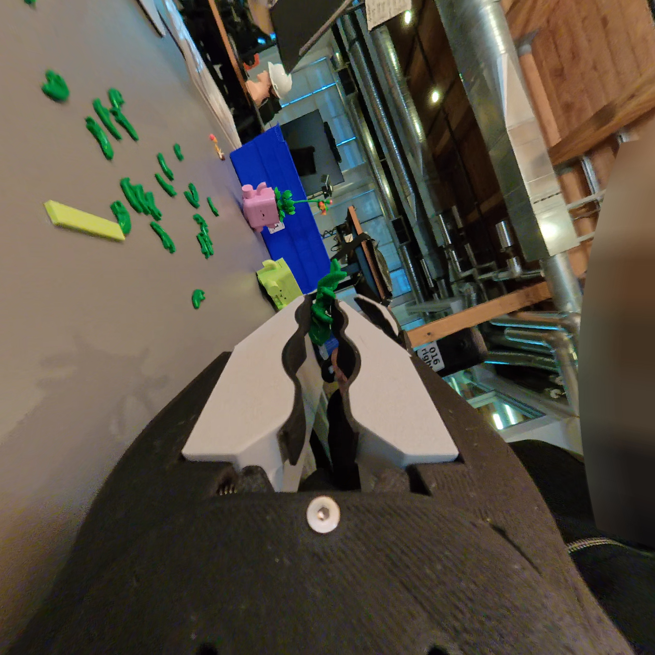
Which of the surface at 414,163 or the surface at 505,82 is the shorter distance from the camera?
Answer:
the surface at 505,82
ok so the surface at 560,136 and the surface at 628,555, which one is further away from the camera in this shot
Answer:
the surface at 560,136
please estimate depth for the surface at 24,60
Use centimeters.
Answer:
11.5 centimetres
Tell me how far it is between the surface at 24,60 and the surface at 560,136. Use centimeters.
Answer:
405.4 centimetres
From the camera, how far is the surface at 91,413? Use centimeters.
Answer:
9.0 centimetres
